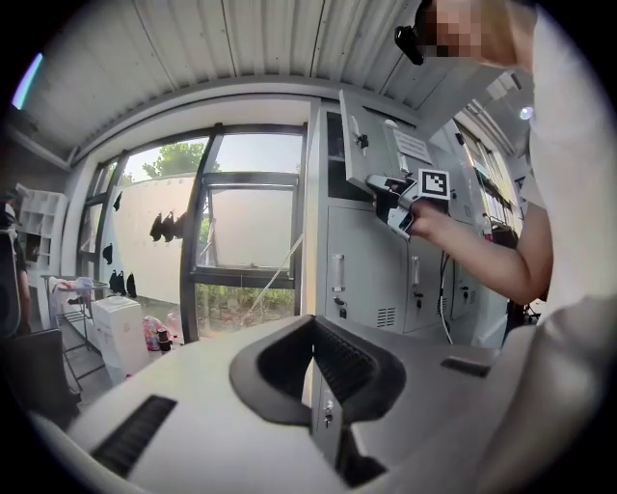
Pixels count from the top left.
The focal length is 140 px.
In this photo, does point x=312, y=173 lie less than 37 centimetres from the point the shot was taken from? No.
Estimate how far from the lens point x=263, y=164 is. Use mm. I'd say 1206 millimetres.
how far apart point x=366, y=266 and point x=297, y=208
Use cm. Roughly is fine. 85 centimetres
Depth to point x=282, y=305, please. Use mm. Somewhere near 1115 millimetres.
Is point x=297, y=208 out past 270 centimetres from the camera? No.
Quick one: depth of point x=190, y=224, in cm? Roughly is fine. It's 98 centimetres away.
